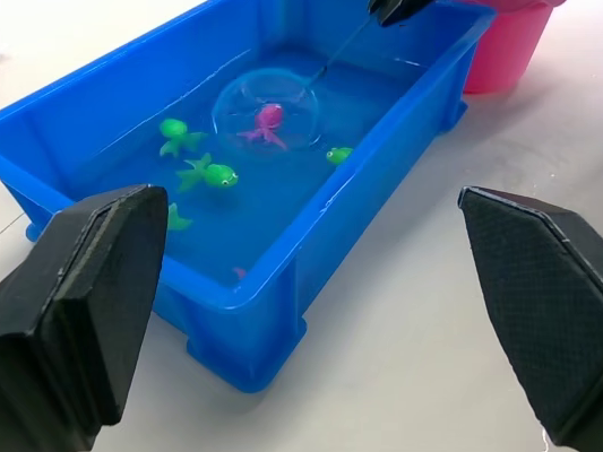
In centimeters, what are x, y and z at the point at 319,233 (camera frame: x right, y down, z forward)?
(0.7, 0.3, 19.1)

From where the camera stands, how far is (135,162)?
0.946ft

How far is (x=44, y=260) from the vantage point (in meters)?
0.061

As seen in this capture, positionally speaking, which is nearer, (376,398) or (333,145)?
(376,398)

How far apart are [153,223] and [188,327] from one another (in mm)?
105

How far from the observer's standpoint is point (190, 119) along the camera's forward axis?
315 mm

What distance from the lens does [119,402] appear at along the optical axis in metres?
0.068

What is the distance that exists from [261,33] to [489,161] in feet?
0.678

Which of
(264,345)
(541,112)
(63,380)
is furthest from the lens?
(541,112)

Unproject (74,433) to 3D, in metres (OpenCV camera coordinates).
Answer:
(-0.033, 0.030, 0.063)

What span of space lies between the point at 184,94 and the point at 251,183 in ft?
0.318

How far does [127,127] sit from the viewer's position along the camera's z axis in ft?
0.929

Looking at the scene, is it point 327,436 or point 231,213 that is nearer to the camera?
point 327,436

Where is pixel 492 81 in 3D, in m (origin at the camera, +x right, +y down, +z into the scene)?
(0.149, -0.113, 0.347)

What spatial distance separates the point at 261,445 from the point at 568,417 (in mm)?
145

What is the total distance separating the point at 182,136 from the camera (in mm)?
298

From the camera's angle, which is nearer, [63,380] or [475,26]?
[63,380]

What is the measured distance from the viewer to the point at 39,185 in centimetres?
18.4

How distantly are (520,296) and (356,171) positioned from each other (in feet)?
0.387

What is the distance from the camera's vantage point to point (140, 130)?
29.3cm

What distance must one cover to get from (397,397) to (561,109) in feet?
0.897

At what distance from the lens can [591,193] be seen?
28.4cm

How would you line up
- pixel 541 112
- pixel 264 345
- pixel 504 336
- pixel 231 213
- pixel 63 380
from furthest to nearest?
1. pixel 541 112
2. pixel 231 213
3. pixel 264 345
4. pixel 504 336
5. pixel 63 380
